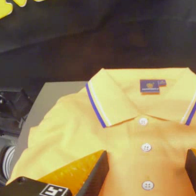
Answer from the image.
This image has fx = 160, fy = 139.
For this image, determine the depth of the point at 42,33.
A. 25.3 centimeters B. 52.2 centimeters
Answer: B
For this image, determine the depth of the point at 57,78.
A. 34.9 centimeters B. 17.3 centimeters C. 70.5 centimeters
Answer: C
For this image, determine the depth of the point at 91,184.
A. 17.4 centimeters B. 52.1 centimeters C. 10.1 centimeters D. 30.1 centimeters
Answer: C
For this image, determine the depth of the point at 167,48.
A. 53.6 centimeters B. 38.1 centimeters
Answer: A
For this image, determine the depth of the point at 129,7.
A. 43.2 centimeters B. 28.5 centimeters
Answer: A
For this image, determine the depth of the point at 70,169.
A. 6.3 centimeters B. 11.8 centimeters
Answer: B
